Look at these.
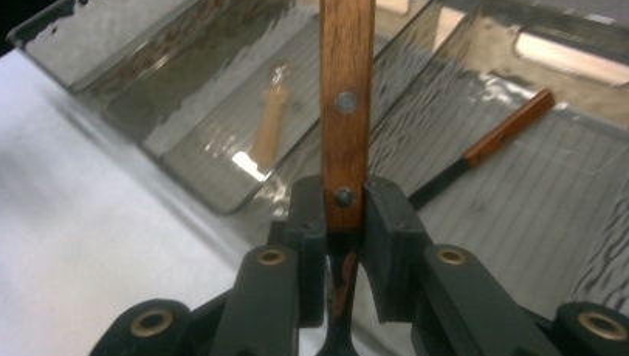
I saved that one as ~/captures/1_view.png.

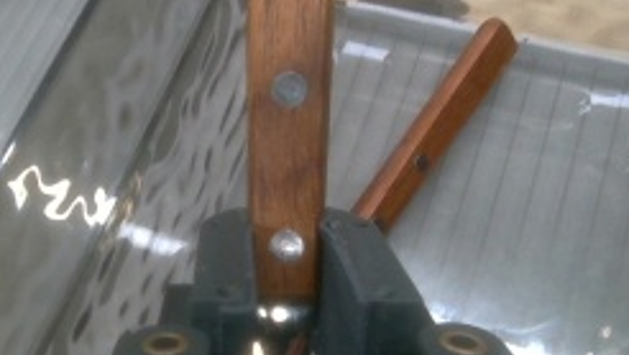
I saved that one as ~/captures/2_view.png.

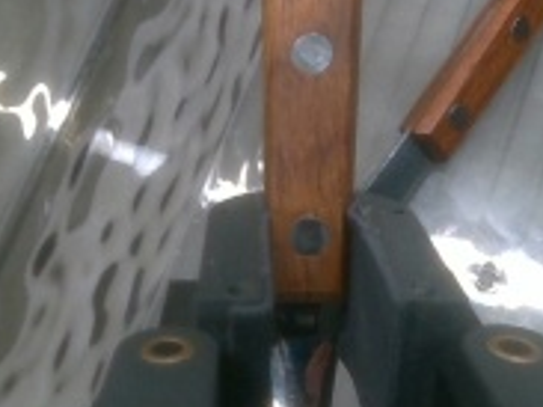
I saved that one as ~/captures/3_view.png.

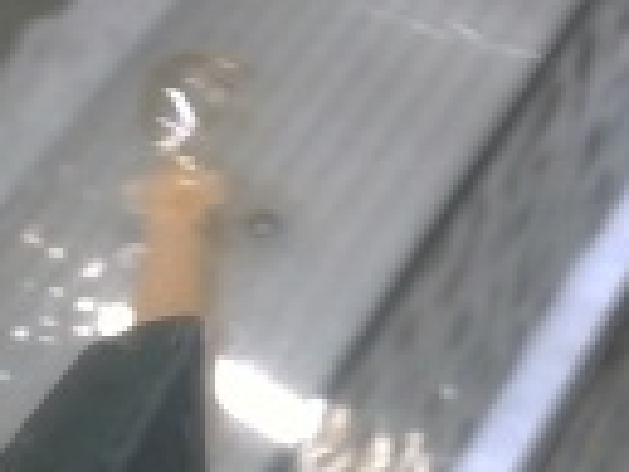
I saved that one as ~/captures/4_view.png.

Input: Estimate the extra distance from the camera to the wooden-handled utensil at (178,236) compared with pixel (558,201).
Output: 4.6 cm
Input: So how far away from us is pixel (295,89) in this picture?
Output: 29.9 cm
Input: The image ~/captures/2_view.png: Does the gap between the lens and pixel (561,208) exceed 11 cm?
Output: Yes
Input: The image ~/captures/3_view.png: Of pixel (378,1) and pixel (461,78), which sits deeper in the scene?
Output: Pixel (378,1)
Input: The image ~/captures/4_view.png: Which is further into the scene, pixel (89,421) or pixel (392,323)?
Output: Pixel (392,323)
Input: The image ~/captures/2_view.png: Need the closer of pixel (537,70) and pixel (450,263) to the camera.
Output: Pixel (450,263)
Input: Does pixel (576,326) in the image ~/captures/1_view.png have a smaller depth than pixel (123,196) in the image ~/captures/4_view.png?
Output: Yes
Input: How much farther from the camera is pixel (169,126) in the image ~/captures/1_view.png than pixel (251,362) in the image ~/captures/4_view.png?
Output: 6.0 cm
